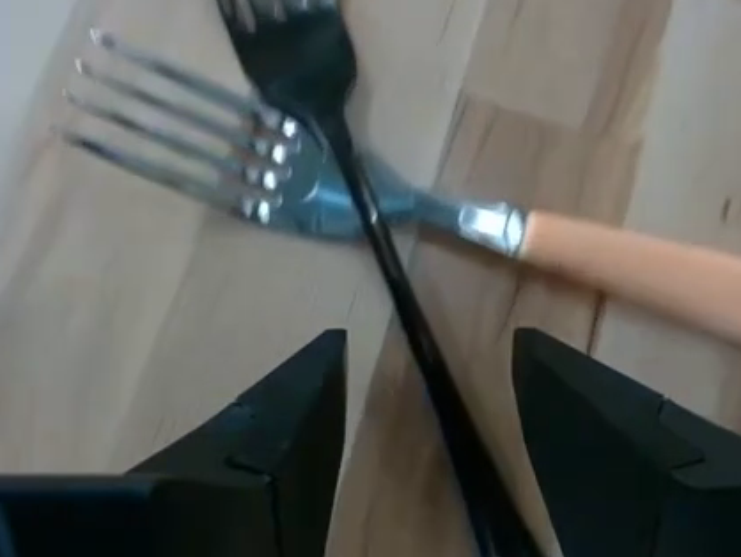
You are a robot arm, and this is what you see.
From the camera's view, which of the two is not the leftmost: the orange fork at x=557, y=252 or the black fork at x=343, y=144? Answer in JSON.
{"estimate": "the orange fork"}

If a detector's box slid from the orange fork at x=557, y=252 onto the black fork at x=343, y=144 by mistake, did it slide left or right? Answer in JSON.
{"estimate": "left"}

